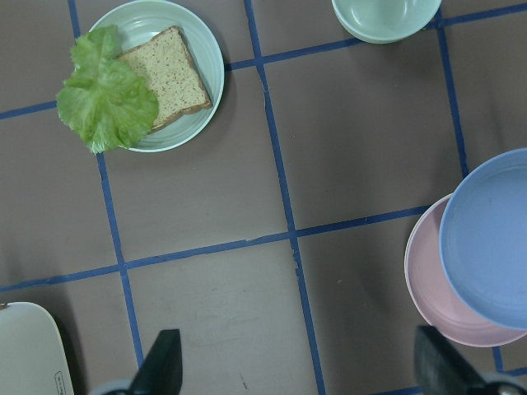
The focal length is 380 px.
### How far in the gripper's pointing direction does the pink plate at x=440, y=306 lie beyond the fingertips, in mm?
337 millimeters

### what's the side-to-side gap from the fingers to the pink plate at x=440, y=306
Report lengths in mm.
217 millimeters to the right

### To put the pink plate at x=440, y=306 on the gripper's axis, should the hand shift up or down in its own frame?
down

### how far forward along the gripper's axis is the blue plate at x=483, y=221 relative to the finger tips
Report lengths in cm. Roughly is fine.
35 centimeters

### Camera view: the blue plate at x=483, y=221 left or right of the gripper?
right

